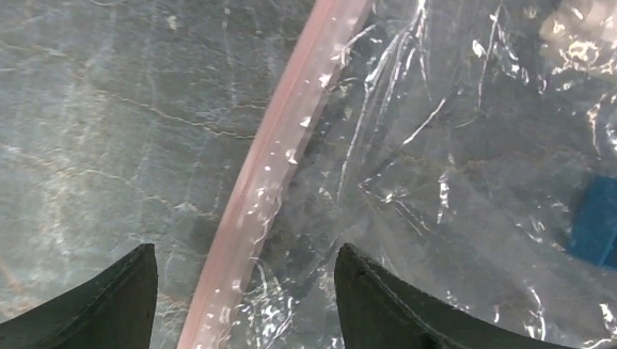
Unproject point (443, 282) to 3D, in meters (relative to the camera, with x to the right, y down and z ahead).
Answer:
(0.053, 0.043, 0.188)

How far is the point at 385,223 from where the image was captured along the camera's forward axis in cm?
18.3

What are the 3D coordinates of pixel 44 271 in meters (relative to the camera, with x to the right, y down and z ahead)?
(-0.104, 0.038, 0.168)

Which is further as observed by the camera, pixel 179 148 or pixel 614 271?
pixel 614 271

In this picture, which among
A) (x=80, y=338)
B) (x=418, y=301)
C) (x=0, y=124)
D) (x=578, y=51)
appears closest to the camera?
(x=80, y=338)

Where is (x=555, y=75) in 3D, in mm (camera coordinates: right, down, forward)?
(90, -36, 184)

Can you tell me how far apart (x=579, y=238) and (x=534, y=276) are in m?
0.022

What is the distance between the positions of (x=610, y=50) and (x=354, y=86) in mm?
80

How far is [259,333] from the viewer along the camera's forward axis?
181 millimetres

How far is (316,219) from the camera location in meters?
0.179

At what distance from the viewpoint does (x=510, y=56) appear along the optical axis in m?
0.181

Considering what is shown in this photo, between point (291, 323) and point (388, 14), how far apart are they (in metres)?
0.123

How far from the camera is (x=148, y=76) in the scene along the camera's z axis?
0.166 m

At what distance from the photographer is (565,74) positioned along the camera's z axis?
0.185 meters

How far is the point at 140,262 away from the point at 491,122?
0.137 m

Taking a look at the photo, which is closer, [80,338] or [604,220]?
[80,338]

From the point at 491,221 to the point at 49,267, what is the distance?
0.570ft

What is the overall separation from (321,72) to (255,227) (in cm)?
6.3

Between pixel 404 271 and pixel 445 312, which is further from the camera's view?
pixel 404 271

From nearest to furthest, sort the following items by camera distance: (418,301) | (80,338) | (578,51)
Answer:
(80,338)
(418,301)
(578,51)

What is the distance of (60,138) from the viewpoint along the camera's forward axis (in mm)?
164

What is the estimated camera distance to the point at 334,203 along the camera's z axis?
179mm

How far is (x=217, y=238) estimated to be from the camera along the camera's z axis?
17.5 centimetres
